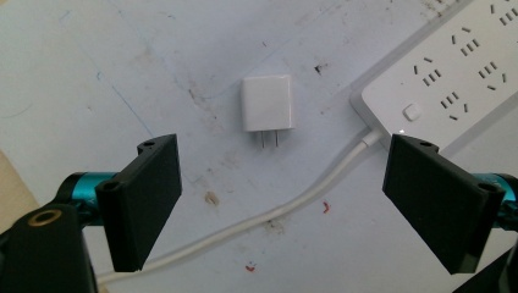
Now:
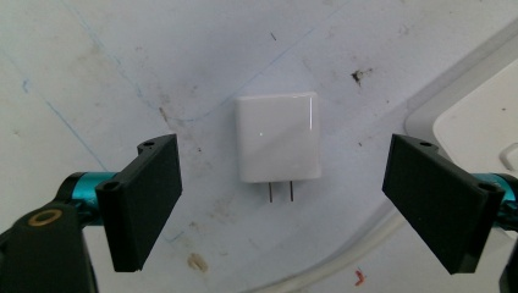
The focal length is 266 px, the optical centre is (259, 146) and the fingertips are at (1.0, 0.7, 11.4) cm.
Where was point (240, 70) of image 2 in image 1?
[242, 65]
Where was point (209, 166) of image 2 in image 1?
[221, 128]
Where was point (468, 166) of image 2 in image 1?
[385, 119]
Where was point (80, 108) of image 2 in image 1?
[134, 90]
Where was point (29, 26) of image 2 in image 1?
[105, 37]
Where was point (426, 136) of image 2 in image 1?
[361, 103]
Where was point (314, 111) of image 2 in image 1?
[290, 88]
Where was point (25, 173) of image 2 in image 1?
[92, 136]
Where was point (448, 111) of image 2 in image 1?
[370, 84]
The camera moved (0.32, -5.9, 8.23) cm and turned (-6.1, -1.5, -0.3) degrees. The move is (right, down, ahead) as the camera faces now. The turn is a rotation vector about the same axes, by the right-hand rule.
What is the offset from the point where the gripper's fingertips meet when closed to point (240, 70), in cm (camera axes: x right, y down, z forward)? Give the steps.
In image 1: (242, 65)
Lens distortion: small
With the camera's turn undone = (242, 65) rotated by (6.1, 1.5, 0.3) degrees = (249, 33)
Shift in y = 33 - 70 = -37 px
Pixels from centre = 33 - 146 = -113 px
Depth = (focal length * move down - pixels from centre * move ahead) / shift = (266 * (-5.9) - (-113) * 8.23) / (-37) = (-1569.4 - (-929.99)) / (-37) = -639.41 / (-37) = 17.3 cm
Right of the camera = (x - centre x) * depth / focal length = (240 - 259) * 17.3 / 266 = -1.2 cm
Down from the camera = (y - centre y) * depth / focal length = (70 - 146) * 17.3 / 266 = -4.9 cm
Offset = (right, down, depth) - fingertips = (-1.2, -4.9, 17.3) - (1.0, 0.7, 11.4) = (-2.2, -5.6, 5.9) cm
Between the fingers? no
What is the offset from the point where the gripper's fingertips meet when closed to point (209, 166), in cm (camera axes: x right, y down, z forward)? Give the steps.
In image 1: (221, 128)
Lens distortion: small
With the camera's turn undone = (221, 128) rotated by (6.1, 1.5, 0.3) degrees = (228, 99)
Shift in y = 99 - 166 = -67 px
Pixels from centre = 99 - 146 = -47 px
Depth = (focal length * move down - pixels from centre * move ahead) / shift = (266 * (-5.9) - (-47) * 8.23) / (-67) = (-1569.4 - (-386.81)) / (-67) = -1182.59 / (-67) = 17.7 cm
Right of the camera = (x - centre x) * depth / focal length = (209 - 259) * 17.7 / 266 = -3.3 cm
Down from the camera = (y - centre y) * depth / focal length = (166 - 146) * 17.7 / 266 = 1.3 cm
Offset = (right, down, depth) - fingertips = (-3.3, 1.3, 17.7) - (1.0, 0.7, 11.4) = (-4.3, 0.6, 6.3) cm
Between the fingers? no
